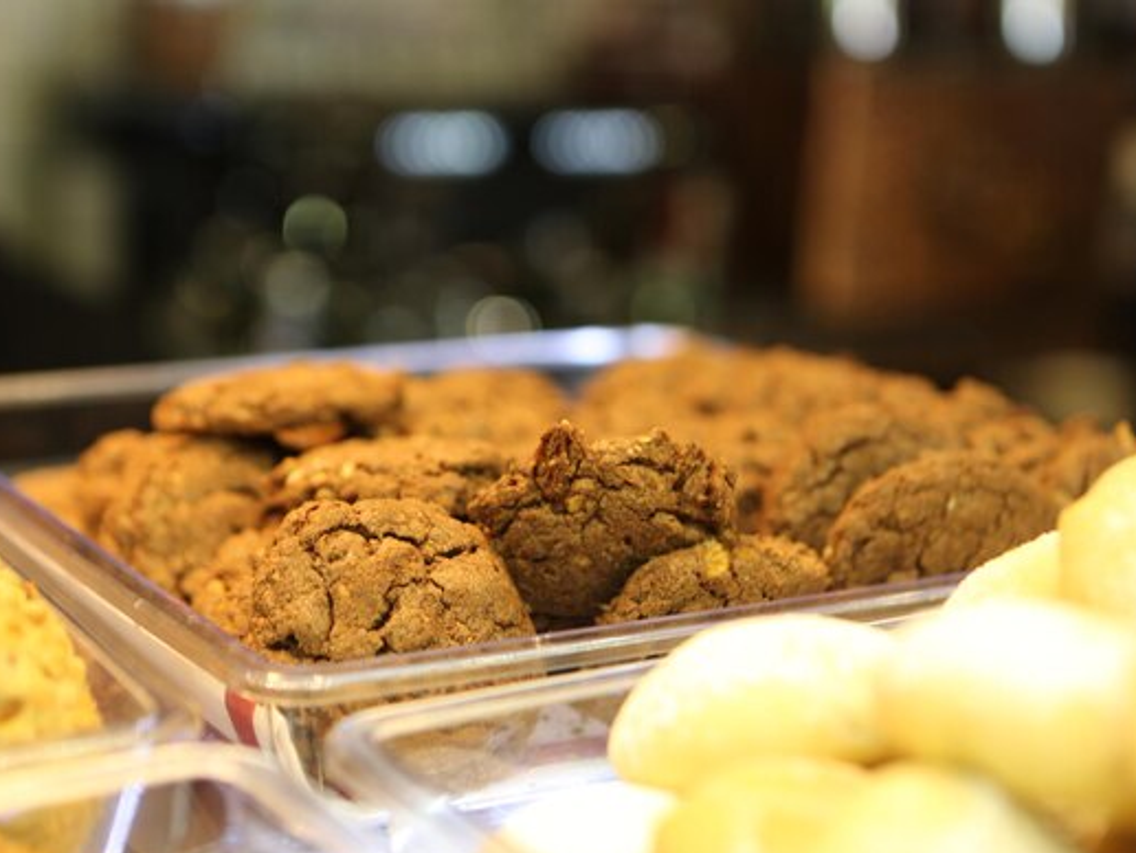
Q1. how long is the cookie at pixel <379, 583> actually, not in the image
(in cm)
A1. approx. 7.0 centimetres

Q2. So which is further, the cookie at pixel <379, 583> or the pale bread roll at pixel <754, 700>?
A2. the cookie

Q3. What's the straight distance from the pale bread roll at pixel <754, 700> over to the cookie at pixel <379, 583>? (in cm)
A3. approx. 15.2 centimetres

